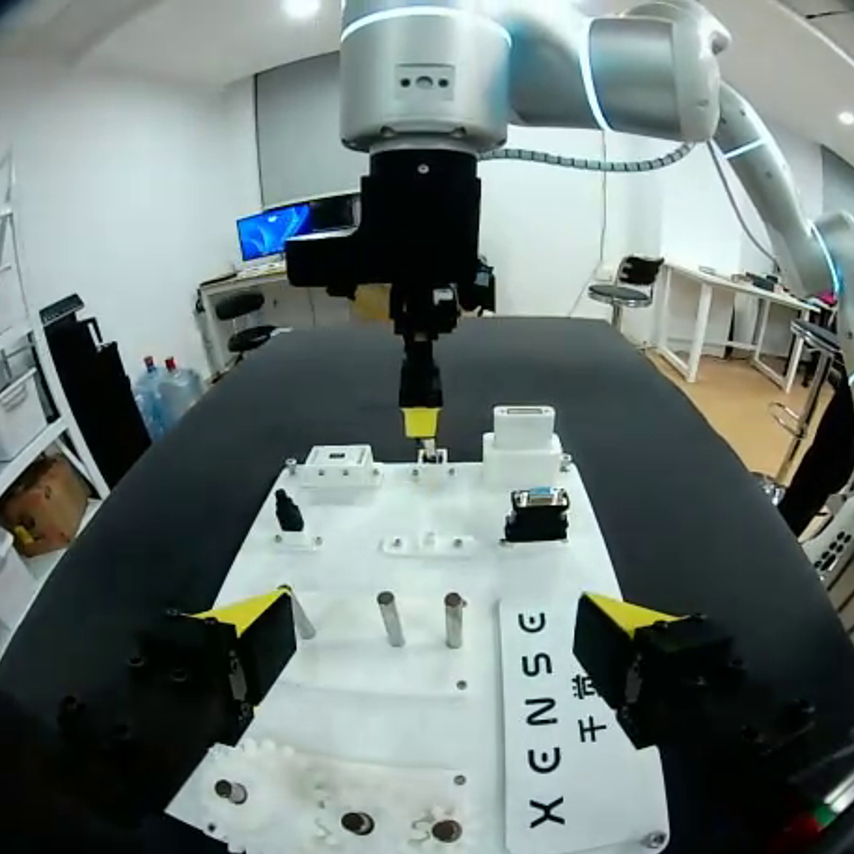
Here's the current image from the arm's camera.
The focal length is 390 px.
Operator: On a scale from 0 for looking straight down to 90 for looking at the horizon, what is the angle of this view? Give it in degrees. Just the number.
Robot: 60
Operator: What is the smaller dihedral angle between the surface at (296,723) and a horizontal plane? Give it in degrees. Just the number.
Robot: 0
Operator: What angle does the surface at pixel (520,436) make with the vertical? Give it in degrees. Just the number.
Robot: 7
